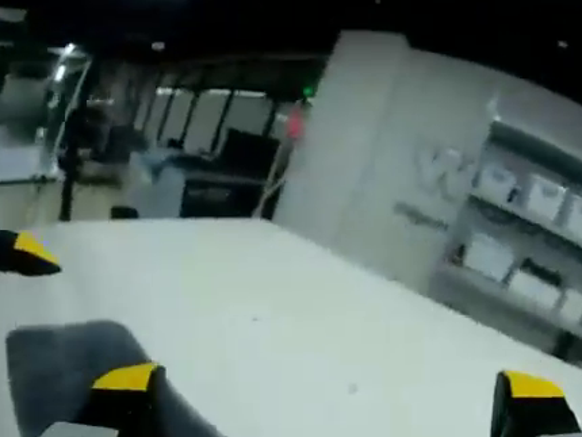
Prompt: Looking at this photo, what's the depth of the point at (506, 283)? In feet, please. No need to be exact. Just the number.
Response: 6

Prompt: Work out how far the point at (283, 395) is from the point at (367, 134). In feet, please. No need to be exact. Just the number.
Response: 9

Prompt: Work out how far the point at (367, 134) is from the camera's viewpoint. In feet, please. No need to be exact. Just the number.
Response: 9

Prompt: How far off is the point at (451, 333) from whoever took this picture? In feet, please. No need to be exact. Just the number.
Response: 2

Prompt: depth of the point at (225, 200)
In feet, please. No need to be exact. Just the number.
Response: 9

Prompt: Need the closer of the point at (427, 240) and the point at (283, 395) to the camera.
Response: point at (283, 395)

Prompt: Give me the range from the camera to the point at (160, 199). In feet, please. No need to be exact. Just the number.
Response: 8

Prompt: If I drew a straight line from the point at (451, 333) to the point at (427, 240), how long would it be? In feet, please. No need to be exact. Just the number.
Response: 6

